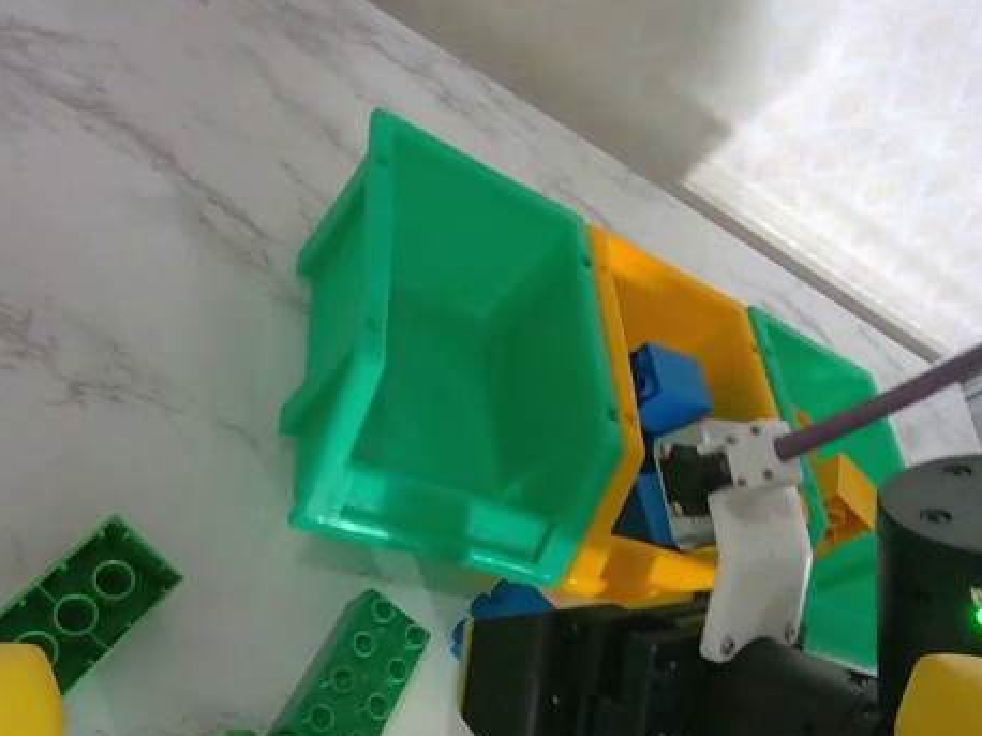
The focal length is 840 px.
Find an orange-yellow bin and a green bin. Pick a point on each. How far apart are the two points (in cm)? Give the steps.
Orange-yellow bin: pixel (657, 303), depth ≈ 45.1 cm
Green bin: pixel (453, 410), depth ≈ 41.5 cm
Difference across the image ≈ 12.3 cm
Depth difference = 45.1 - 41.5 = 3.6 cm
Total distance = sqrt(difference across the image^2 + depth difference^2) = sqrt(12.3^2 + 3.6^2) = 12.8 cm
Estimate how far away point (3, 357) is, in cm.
30.1
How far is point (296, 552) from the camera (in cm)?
33.4
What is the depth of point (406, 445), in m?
0.39
